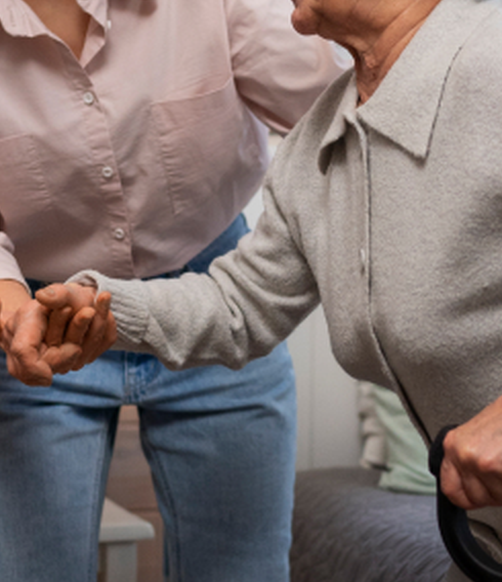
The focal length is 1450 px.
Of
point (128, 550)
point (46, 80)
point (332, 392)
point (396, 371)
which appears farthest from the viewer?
point (332, 392)

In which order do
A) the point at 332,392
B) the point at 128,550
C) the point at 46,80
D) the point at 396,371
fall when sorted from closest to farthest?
the point at 396,371 → the point at 46,80 → the point at 128,550 → the point at 332,392

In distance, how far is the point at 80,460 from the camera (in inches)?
61.2

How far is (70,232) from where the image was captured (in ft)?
5.04

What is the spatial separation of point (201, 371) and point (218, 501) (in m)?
0.14

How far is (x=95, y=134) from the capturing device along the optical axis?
4.87 feet

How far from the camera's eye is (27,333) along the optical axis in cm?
125

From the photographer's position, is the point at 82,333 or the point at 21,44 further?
the point at 21,44

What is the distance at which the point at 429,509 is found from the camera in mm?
1918

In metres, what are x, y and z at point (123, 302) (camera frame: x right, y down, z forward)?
(-0.11, 0.01, 1.28)

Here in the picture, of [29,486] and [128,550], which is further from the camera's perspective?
[128,550]

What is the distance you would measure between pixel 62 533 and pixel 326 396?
0.86 metres

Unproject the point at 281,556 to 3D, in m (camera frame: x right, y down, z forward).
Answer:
(0.03, 0.30, 1.64)

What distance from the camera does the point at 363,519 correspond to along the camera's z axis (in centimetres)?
191

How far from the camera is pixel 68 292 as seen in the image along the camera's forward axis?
4.07 ft

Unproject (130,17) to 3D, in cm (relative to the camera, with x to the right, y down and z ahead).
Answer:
(-13, -29, 151)

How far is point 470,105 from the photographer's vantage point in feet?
3.66

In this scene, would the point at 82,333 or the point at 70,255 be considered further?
the point at 70,255

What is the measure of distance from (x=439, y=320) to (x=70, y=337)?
1.07 ft

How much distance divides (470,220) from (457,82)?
0.11 m

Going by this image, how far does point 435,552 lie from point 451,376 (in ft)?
1.91

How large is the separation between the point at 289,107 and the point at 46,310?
16.8 inches

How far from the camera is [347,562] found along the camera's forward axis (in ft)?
6.05
